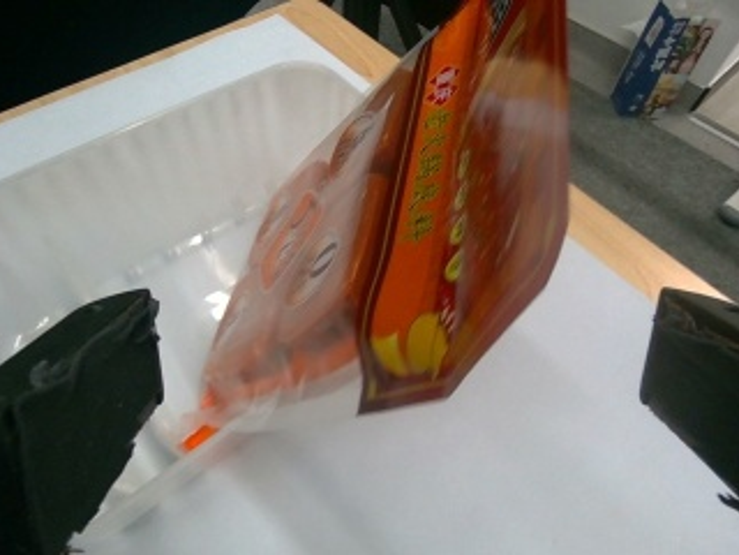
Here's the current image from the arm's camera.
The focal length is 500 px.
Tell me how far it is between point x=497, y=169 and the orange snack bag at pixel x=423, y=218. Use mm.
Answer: It's about 37 millimeters.
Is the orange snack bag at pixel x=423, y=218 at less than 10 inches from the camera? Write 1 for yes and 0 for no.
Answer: 1
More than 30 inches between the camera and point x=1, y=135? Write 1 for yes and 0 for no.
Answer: 0
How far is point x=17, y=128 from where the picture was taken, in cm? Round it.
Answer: Somewhere near 37 centimeters.
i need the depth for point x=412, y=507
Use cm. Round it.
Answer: Close to 24 centimeters.
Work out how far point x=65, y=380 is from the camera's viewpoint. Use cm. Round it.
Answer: Approximately 6 centimeters.
